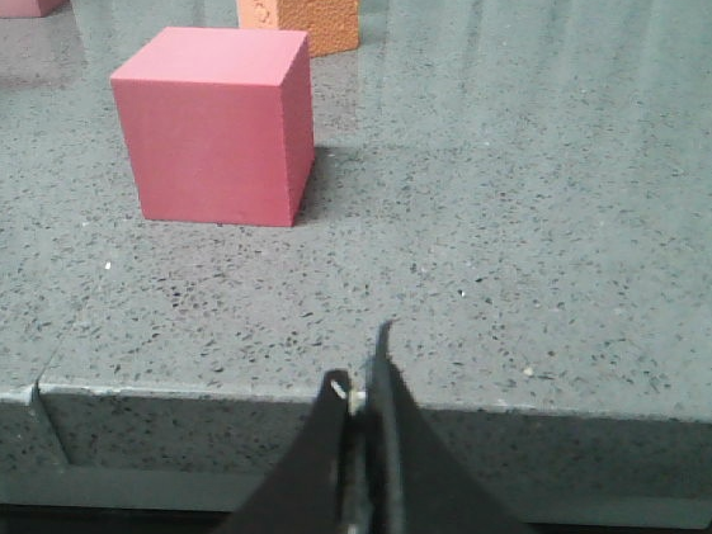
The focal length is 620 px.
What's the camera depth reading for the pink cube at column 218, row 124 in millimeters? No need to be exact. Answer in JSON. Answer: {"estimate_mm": 226}
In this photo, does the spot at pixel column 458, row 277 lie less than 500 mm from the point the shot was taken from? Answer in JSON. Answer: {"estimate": true}
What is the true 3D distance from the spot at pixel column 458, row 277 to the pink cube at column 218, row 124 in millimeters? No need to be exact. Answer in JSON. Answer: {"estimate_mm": 103}
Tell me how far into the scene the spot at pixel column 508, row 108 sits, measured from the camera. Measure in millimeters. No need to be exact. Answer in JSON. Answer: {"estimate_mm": 343}
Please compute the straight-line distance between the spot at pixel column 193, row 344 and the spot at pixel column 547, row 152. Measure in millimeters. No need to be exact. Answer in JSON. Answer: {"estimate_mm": 193}
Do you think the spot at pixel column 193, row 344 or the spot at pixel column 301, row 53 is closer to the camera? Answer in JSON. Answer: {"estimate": "spot at pixel column 193, row 344"}
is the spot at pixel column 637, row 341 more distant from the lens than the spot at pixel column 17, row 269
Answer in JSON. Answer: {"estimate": false}
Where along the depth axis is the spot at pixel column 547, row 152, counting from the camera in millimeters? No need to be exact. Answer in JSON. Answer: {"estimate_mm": 300}
